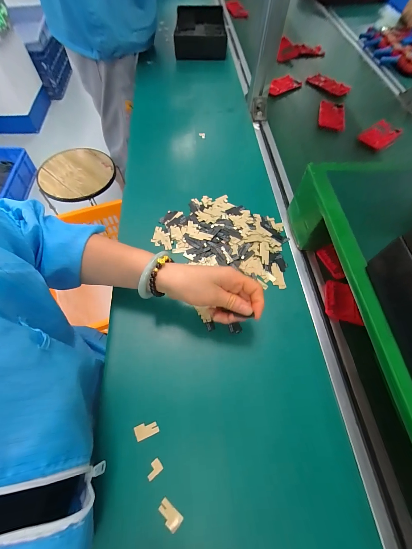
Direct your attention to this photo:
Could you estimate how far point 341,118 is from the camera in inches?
22.40

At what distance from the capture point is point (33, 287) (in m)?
0.224

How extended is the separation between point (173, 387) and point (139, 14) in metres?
0.938

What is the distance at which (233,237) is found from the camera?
409 millimetres

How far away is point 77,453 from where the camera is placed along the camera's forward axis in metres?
0.196

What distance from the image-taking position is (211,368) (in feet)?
1.506

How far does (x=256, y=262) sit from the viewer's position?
39.3 centimetres

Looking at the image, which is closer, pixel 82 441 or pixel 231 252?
pixel 82 441

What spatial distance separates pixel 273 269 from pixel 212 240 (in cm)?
11.4

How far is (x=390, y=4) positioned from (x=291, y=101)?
939 millimetres

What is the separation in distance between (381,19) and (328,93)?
89.2 centimetres

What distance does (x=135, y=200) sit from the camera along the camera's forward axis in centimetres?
134.2

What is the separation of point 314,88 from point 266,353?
727 mm

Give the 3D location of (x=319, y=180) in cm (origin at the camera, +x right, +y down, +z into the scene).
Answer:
(16.4, -13.7, 33.8)

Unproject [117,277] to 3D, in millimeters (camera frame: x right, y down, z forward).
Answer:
(-114, 4, 301)

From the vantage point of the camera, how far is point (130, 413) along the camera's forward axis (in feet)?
1.386

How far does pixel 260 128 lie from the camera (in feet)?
1.872

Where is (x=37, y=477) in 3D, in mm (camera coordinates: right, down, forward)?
(-114, 138, 158)

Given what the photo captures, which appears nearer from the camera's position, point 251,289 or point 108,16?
point 251,289

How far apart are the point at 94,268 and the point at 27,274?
8.6cm

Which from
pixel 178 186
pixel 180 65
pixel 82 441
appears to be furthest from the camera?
pixel 178 186

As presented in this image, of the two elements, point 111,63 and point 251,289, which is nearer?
point 251,289

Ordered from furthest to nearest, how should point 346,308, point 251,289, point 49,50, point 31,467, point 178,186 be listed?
point 49,50
point 178,186
point 346,308
point 251,289
point 31,467
